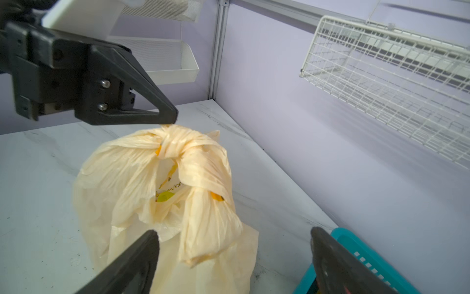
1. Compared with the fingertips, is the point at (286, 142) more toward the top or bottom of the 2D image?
The point at (286, 142) is nearer the top of the 2D image than the fingertips.
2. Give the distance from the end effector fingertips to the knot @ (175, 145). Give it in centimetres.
It's 8.1 centimetres.
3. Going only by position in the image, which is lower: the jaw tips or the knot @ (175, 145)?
The jaw tips are lower in the image.
